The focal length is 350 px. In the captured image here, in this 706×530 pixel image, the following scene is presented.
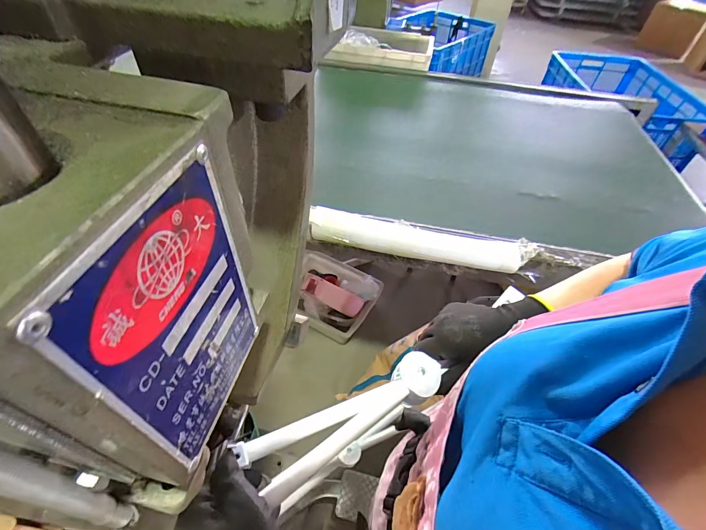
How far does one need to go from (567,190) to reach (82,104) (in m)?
1.165

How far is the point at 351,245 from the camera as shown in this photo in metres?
0.861

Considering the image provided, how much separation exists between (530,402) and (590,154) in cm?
136.6

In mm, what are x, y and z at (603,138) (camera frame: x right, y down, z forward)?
(944, -474, 1301)

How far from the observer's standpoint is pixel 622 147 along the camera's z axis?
1.267 metres

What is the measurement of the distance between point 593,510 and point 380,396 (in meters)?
0.221

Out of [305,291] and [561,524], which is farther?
[305,291]

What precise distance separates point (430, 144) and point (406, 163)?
0.155m

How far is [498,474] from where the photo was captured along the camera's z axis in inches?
7.43

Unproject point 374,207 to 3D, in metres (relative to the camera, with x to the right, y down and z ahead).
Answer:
(0.066, -0.176, 1.059)

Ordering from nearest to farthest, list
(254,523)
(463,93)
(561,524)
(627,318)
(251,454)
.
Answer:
(561,524) → (627,318) → (254,523) → (251,454) → (463,93)

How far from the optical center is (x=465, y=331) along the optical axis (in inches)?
14.43

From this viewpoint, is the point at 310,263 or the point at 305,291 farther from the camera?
the point at 310,263

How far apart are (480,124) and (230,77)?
1319 millimetres

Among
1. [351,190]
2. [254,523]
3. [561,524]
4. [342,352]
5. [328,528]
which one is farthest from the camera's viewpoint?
[342,352]

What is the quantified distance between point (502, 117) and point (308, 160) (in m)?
1.400

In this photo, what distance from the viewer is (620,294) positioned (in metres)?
0.234

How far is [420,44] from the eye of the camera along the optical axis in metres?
1.866

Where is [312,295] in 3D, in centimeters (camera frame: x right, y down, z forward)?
(-18.9, 14.4, 163.3)

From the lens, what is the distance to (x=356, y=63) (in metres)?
1.703

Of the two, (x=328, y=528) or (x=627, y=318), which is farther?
(x=328, y=528)

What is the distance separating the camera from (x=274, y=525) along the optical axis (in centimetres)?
25.8

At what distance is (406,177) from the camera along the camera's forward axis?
1.049 meters
